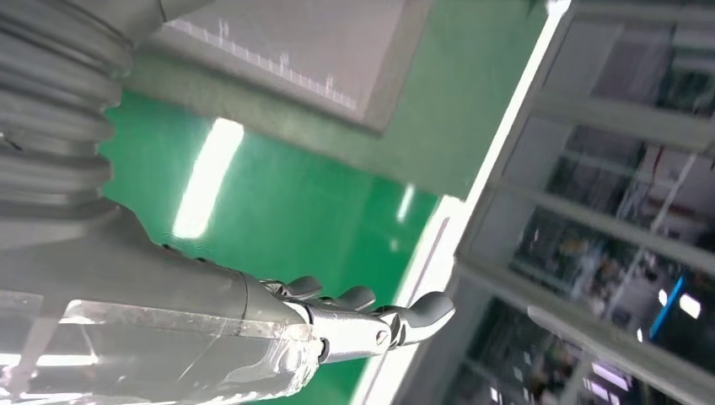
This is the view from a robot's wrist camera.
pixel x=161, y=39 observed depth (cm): 20.0
